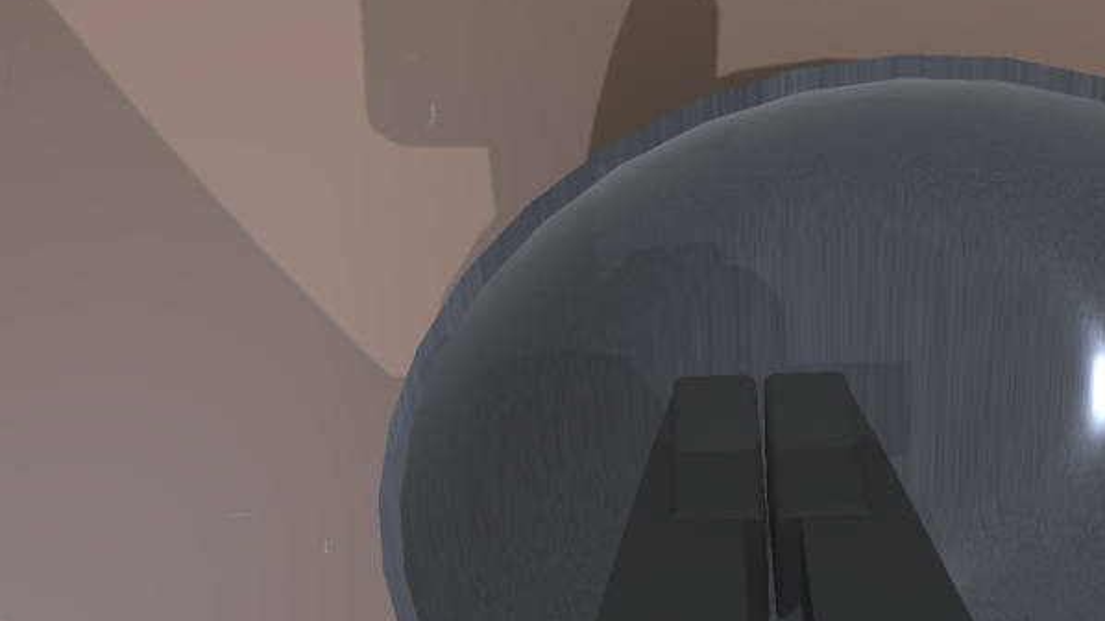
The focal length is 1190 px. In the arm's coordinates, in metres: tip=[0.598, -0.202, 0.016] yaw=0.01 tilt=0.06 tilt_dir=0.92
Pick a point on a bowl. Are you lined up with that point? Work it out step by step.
Bowl: at (974, 320)
Spot straight below the gripper: (719, 156)
Offset right in the picture ≈ 0.044 m
Offset up in the picture ≈ -0.038 m
Picture right, in the arm's axes = (cos(yaw), sin(yaw)) = (cos(0.01), sin(0.01)) = (1.000, 0.010)
Picture up, in the arm's axes = (-sin(yaw), cos(yaw)) = (-0.010, 1.000)
Move = offset right × picture right + offset up × picture up = 0.044 × (1.000, 0.010) + (-0.038) × (-0.010, 1.000) = (0.044, -0.038) m
Target = tip + move = (0.598, -0.202) + (0.044, -0.038) = (0.642, -0.240) m
Length of the move = √(0.044² + (-0.038)²) = 0.058 m
Lined up (within 0.02 m)? 0.058 ≥ 0.02, so no
